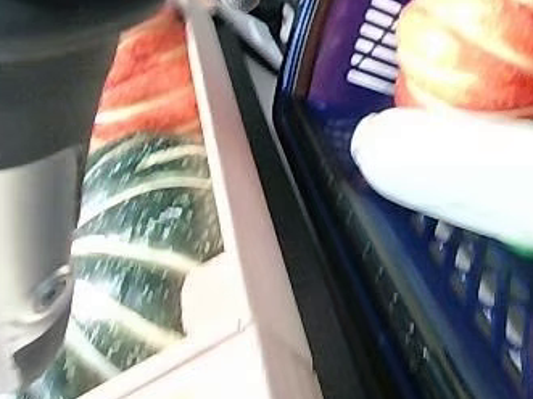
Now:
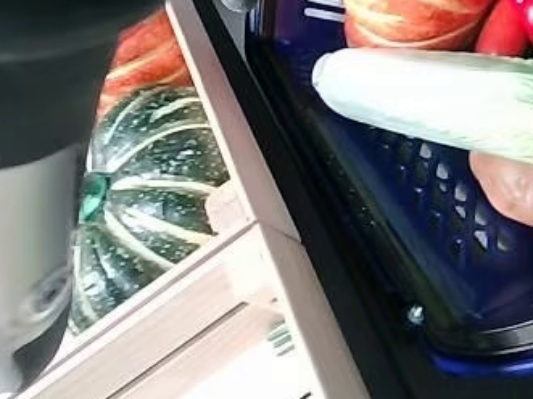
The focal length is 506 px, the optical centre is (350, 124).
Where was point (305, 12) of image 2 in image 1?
[351, 75]
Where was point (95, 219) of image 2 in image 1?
hidden
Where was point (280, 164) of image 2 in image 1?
[297, 248]
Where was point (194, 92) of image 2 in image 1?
[200, 142]
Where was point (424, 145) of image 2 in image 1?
[490, 250]
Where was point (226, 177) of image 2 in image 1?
[219, 253]
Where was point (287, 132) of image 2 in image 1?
[310, 209]
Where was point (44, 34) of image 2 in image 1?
on the gripper
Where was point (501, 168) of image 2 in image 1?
out of view
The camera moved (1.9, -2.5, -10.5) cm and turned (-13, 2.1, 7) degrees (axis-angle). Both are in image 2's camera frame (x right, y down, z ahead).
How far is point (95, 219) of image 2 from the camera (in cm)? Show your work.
Match in image 1: hidden, so can't triangulate
Estimated depth: about 40.7 cm
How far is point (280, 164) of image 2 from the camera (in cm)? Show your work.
Match in image 1: (297, 248)
Lens distortion: small
Corrected for the turn = (297, 248) rotated by (13, -2.1, -7) degrees = (288, 138)
Parallax in y = 138 - 164 = -26 px
Pixels from centre = 138 - 124 = 14 px
Depth = (focal length * move down - pixels from centre * move ahead) / parallax = (506 * (-2.5) - 14 * (-10.5)) / (-26) = (-1265 - (-147)) / (-26) = -1118 / (-26) = 43.0 cm
